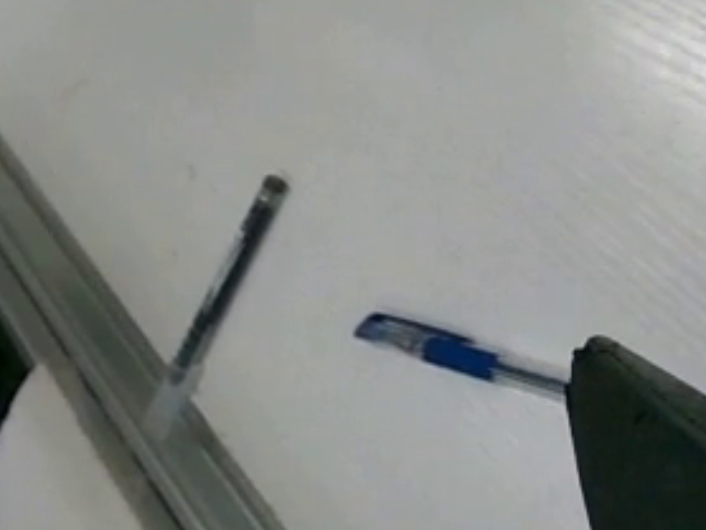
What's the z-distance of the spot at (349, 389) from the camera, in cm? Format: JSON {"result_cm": 40.4}
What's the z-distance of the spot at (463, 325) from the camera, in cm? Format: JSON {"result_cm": 36.8}
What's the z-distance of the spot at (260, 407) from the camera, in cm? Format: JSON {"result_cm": 43.9}
